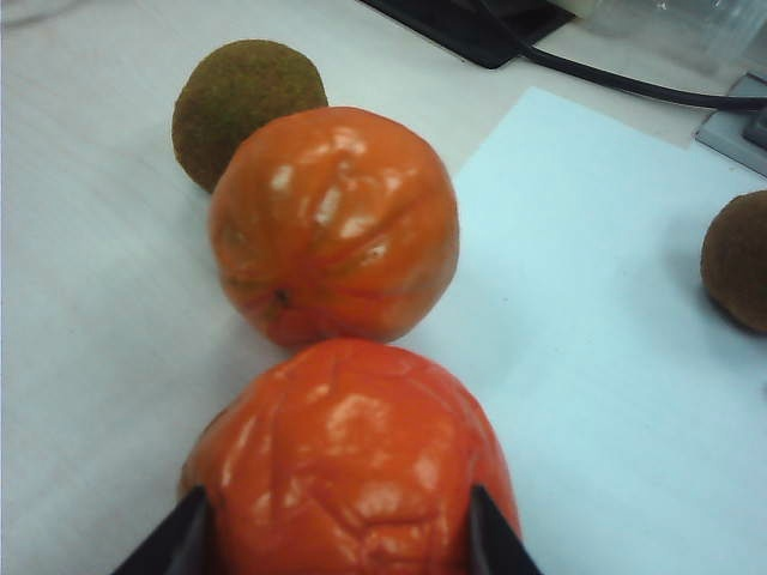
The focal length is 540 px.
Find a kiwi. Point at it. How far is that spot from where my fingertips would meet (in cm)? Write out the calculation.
Where the fingertips would meet: pixel (339, 497), depth ≈ 9.6 cm
Kiwi: pixel (252, 83), depth ≈ 20.3 cm
Forward = object depth - fingertip depth = 20.3 - 9.6 = 10.7 cm
Right of the fingertips ≈ -4.2 cm
Down from the fingertips ≈ -11.2 cm
Straight-line distance = √(forward² + right² + down²) = √(10.7² + (-4.2)² + (-11.2)²) = 16.0 cm
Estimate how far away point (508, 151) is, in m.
0.272
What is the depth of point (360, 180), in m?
0.141
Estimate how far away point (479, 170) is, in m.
0.260
